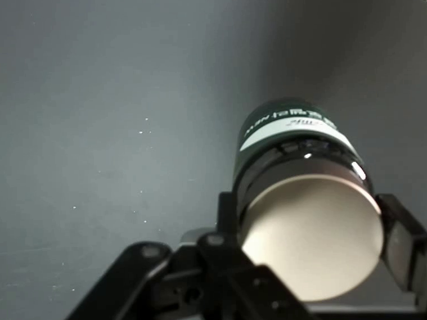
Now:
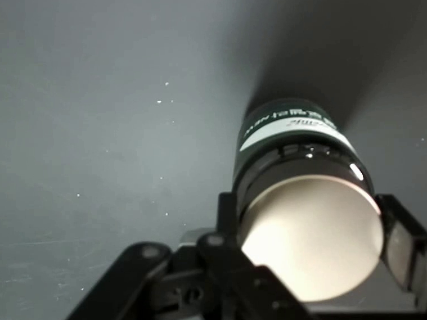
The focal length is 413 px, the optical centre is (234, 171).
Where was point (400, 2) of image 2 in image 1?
[309, 60]
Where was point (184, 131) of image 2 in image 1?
[159, 154]
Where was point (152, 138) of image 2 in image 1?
[134, 159]
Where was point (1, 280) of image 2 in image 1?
[4, 285]
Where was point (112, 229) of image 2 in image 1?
[100, 235]
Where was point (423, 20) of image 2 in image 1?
[325, 72]
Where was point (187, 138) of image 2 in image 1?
[161, 159]
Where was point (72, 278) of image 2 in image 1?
[65, 280]
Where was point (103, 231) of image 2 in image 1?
[93, 237]
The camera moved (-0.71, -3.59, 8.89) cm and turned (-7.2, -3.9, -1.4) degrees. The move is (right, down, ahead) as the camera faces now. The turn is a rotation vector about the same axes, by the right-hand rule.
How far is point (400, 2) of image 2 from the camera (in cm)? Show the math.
Match in image 1: (309, 60)
Lens distortion: small
With the camera's turn undone = (309, 60) rotated by (7.2, 3.9, 1.4) degrees = (346, 2)
Disparity in x = 346 - 400 = -54 px
Pixels from centre = 346 - 234 = 112 px
Depth = (focal length * move right - pixels from centre * move ahead) / disparity = (413 * (-0.71) - 112 * 8.89) / (-54) = (-293.23 - 995.68) / (-54) = -1288.91 / (-54) = 23.9 cm
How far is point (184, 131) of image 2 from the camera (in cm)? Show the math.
Match in image 1: (159, 154)
Lens distortion: small
With the camera's turn undone = (159, 154) rotated by (7.2, 3.9, 1.4) degrees = (188, 100)
Disparity in y = 100 - 131 = -31 px
Pixels from centre = 100 - 171 = -71 px
Depth = (focal length * move down - pixels from centre * move ahead) / disparity = (413 * (-3.59) - (-71) * 8.89) / (-31) = (-1482.67 - (-631.19)) / (-31) = -851.48 / (-31) = 27.5 cm
